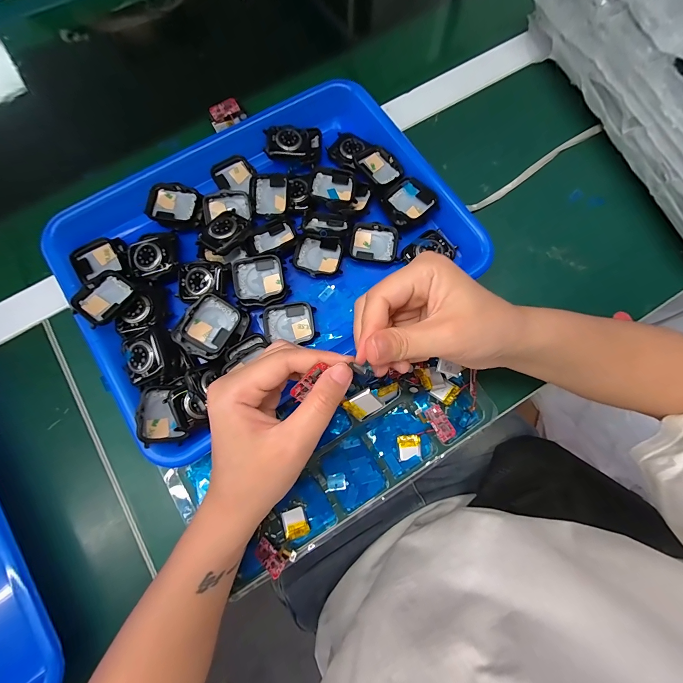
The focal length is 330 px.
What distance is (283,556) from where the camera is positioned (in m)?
0.25

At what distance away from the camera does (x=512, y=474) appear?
0.36m

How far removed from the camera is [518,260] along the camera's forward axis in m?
0.41

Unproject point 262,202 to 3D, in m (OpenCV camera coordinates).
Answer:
(-0.074, -0.131, 0.306)

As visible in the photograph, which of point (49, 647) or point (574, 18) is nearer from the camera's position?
point (49, 647)

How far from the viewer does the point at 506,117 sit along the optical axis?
361mm

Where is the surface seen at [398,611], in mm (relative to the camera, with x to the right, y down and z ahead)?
(42, 198, 239)

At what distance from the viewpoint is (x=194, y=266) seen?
0.28 m

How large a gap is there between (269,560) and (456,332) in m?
0.22

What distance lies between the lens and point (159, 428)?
0.25 metres

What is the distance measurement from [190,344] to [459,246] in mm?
247

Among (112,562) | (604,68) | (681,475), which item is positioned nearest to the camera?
(681,475)

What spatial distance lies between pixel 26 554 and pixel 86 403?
0.13 metres

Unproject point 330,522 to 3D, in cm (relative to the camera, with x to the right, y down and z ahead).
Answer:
(-0.9, 14.8, 26.5)

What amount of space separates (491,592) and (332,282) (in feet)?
0.87

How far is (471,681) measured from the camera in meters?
0.18

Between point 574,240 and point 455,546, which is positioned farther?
point 574,240

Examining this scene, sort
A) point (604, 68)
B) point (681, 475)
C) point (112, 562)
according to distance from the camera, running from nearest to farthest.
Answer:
point (681, 475)
point (112, 562)
point (604, 68)

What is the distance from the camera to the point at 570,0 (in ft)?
1.03

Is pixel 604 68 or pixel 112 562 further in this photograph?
pixel 604 68

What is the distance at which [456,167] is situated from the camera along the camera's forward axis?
34.0cm

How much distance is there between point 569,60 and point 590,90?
0.04 meters

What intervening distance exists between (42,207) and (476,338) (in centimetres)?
221.0
